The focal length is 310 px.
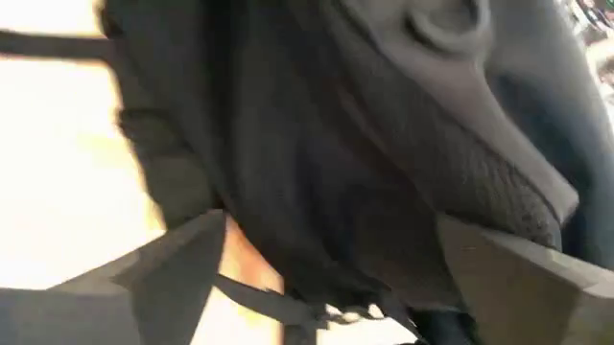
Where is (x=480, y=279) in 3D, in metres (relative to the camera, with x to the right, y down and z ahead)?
(0.048, 0.029, 0.084)

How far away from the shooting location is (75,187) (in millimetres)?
202

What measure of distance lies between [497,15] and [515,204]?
5.5 centimetres

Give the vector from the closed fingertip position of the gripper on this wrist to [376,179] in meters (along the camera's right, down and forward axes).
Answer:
(0.017, -0.016, 0.012)

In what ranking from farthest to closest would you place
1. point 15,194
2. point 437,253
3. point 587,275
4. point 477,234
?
1. point 15,194
2. point 437,253
3. point 477,234
4. point 587,275

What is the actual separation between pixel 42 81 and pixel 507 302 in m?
0.28

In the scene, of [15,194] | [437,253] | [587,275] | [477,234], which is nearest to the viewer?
[587,275]

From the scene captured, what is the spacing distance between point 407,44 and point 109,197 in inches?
8.28

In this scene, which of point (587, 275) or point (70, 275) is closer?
point (587, 275)

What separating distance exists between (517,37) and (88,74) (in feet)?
0.88

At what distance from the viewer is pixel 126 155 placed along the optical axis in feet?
0.75

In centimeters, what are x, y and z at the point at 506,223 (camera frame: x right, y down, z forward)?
(5.6, 1.4, 8.5)

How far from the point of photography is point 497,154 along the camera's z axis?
84mm

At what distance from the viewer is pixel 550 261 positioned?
0.227ft

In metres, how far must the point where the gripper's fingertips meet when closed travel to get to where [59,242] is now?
0.18

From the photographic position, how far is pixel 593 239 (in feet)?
0.30

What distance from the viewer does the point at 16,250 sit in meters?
0.17

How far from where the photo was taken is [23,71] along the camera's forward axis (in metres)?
0.21

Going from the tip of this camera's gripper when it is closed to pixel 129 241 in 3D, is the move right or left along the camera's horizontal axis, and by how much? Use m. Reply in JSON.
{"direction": "left", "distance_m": 0.129}

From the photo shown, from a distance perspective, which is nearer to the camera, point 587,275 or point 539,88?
point 587,275

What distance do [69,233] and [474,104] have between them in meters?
0.23

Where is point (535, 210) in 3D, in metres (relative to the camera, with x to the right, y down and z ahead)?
(0.061, 0.010, 0.082)

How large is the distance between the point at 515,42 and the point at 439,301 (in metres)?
0.09

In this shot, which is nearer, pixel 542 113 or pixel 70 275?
pixel 542 113

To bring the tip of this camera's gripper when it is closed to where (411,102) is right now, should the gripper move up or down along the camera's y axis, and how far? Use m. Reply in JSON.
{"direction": "up", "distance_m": 0.039}

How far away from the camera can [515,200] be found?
84 mm

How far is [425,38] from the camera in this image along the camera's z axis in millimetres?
89
